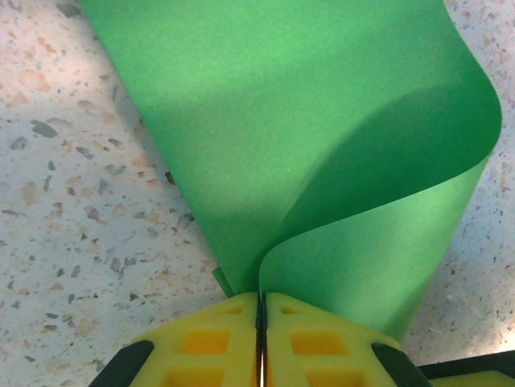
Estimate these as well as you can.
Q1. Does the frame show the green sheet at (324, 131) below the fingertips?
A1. No.

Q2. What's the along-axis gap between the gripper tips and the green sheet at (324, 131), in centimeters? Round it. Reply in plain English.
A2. 2cm in the pointing direction.

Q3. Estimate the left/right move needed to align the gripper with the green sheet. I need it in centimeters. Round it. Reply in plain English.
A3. 2cm right.

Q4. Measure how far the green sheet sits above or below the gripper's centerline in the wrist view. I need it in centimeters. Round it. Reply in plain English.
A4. Approximately 5cm up.

